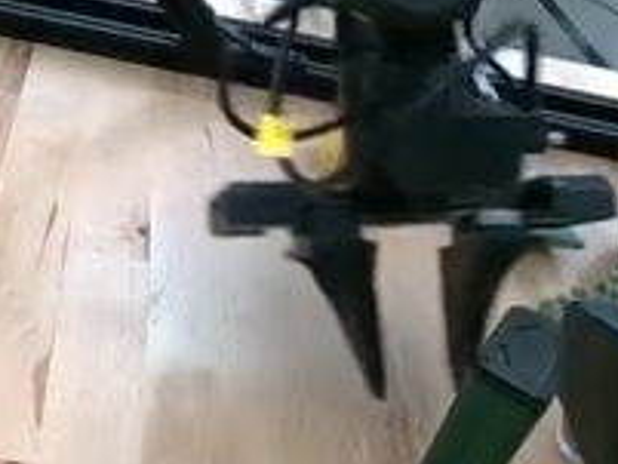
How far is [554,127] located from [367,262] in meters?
0.379

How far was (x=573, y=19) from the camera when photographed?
140.13 inches

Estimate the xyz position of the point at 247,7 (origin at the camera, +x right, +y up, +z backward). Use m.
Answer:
(-0.054, 0.189, -0.832)

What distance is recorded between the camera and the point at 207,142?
64.0cm

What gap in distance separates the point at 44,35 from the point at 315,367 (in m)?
0.340

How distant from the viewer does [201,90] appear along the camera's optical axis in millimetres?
699

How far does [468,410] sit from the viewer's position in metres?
0.422

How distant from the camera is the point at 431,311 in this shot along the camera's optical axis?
565mm

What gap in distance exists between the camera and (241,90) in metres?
0.717

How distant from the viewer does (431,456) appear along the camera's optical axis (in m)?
0.436

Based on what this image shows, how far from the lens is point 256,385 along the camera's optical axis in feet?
1.545

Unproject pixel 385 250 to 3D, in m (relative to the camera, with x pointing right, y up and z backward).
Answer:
(0.042, -0.010, -0.600)

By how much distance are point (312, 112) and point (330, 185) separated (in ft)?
0.901

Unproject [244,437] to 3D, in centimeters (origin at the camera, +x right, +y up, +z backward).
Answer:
(-3.0, -8.9, -44.1)

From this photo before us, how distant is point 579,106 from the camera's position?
0.828 m
